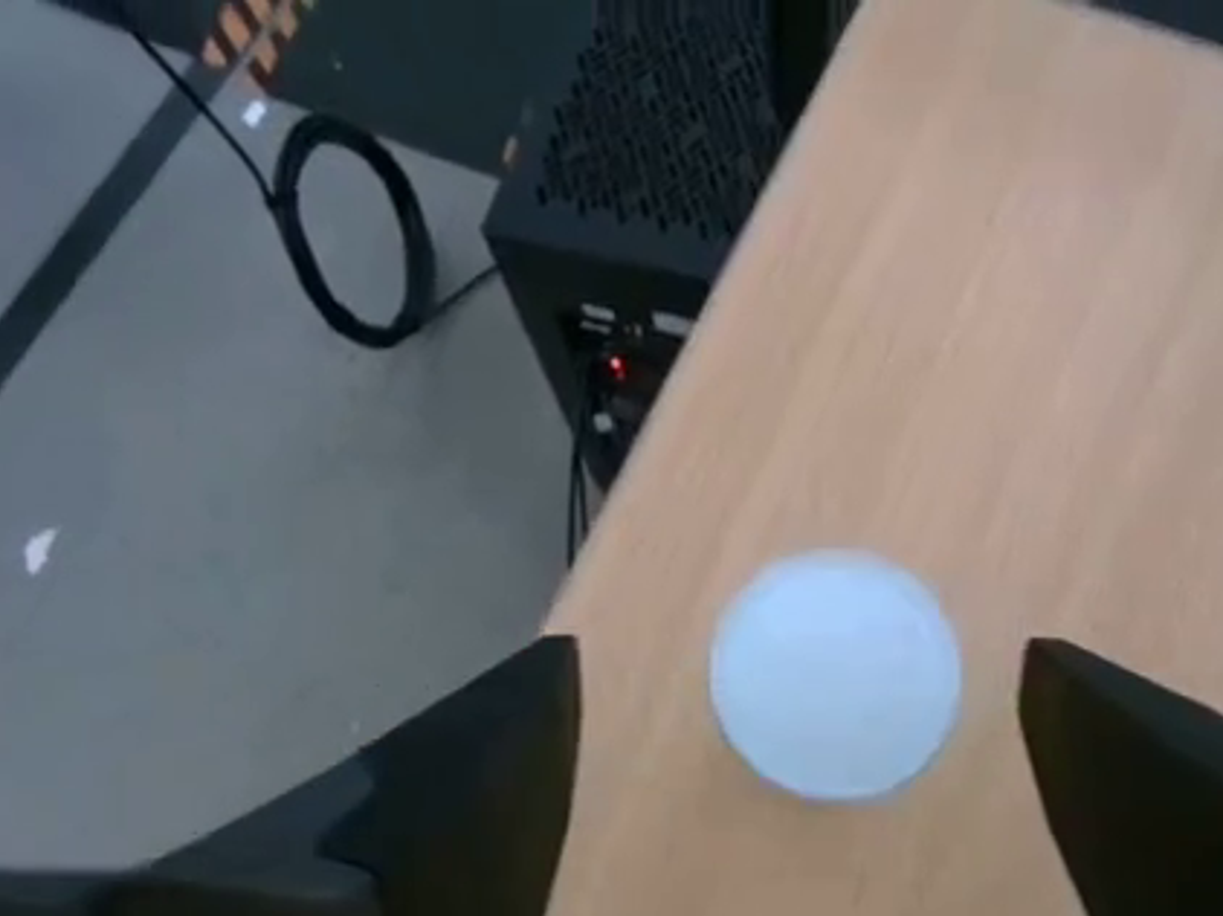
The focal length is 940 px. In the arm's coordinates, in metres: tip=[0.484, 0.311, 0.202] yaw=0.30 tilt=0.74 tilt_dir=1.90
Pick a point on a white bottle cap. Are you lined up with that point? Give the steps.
White bottle cap: pixel (836, 673)
Where the gripper would land, going straight down: (801, 694)
Error right in the image ≈ 0.003 m
Error up in the image ≈ -0.002 m
Image right, in the arm's axes = (cos(yaw), sin(yaw)) = (cos(0.30), sin(0.30)) = (0.955, 0.296)
Image up, in the arm's axes = (-sin(yaw), cos(yaw)) = (-0.296, 0.955)
Move = error right × image right + error up × image up = 0.003 × (0.955, 0.296) + (-0.002) × (-0.296, 0.955) = (0.003, -0.001) m
New position = tip + move = (0.484, 0.311) + (0.003, -0.001) = (0.487, 0.310) m
Distance to move = √(0.003² + (-0.001)²) = 0.003 m
Lined up (within 0.02 m)? 0.003 < 0.02, so yes
